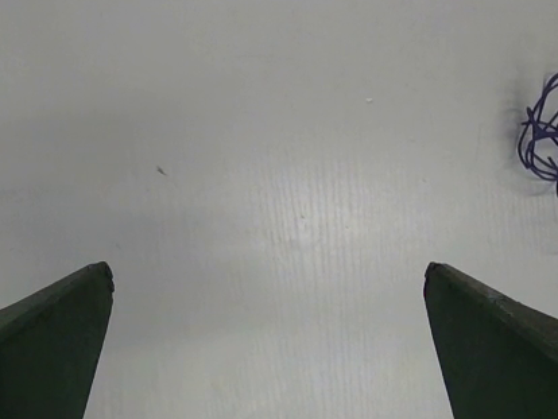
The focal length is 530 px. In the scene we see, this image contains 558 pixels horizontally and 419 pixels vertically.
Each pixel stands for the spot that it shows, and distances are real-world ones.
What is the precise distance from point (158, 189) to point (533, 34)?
0.260 metres

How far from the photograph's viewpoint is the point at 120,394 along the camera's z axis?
0.306 m

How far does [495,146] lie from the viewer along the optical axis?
343mm

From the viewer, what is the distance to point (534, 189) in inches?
13.71

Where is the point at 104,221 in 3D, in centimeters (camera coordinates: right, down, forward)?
(-10.1, 0.7, 30.3)

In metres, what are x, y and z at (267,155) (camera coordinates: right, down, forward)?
(-0.007, -0.032, 0.318)

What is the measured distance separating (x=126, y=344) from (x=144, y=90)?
0.148 meters

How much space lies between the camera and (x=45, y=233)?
298 millimetres

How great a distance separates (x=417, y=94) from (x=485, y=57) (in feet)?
0.175

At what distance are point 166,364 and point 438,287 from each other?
0.214 meters

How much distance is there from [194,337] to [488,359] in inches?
9.08

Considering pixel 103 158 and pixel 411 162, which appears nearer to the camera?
pixel 103 158

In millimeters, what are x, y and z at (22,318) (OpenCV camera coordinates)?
(-49, 21, 100)

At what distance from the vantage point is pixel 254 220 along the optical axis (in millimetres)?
317

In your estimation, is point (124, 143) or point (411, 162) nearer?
point (124, 143)

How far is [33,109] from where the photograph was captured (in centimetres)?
29.6

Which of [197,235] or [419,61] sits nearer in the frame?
[197,235]

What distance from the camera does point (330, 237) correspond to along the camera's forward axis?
12.81 inches

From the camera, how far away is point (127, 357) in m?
0.306

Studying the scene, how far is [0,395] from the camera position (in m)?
0.089

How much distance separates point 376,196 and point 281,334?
0.104 metres
